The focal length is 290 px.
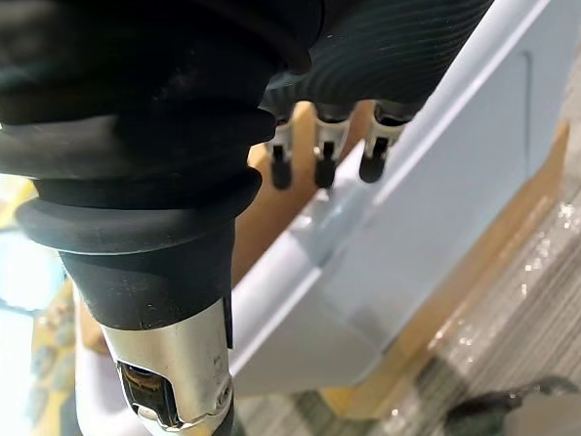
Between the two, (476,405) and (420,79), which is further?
(476,405)

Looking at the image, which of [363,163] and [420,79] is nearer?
[420,79]

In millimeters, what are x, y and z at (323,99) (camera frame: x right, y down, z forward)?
(11, -37, 95)

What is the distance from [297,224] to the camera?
15.7 cm

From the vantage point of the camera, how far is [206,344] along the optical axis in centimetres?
7.5

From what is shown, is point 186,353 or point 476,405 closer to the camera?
point 186,353

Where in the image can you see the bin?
(449, 173)

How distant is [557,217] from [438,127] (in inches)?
20.00

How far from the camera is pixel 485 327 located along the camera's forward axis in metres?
0.497

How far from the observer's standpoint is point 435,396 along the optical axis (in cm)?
49.3

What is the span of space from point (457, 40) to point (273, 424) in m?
0.717

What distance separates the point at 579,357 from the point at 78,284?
0.616 metres

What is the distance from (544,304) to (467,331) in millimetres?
121

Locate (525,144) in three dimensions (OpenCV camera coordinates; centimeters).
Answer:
(24.0, -7.5, 30.8)

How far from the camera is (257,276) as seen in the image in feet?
0.503

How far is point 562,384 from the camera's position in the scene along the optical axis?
42.1 centimetres

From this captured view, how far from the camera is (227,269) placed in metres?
0.073

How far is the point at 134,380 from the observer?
0.073 m
